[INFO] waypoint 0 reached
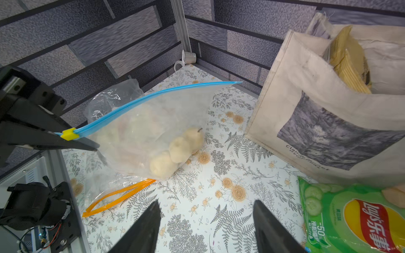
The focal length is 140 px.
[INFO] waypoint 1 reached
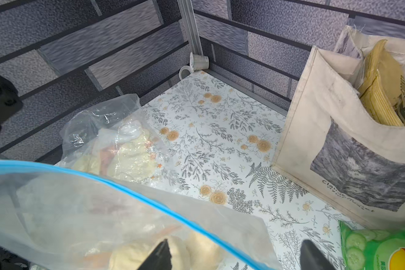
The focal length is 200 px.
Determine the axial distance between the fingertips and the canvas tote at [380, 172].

20.0 cm.

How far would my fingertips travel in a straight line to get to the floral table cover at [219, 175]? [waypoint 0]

35.9 cm.

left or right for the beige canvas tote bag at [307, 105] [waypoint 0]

Right.

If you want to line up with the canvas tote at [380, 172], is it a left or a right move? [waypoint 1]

Right.

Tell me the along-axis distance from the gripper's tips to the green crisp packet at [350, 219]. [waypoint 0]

10.6 cm.

